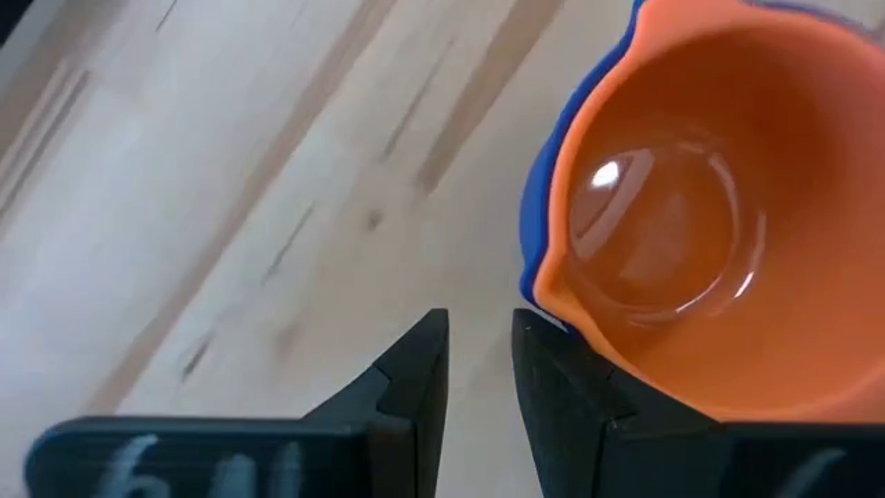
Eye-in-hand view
(1) How far left or right should I steer the arm to line up with the orange cup (m)?
Solution: 0.067 m to the right
(2) How far past the fingertips, in the pointing direction, is the orange cup (m)?
Solution: 0.024 m
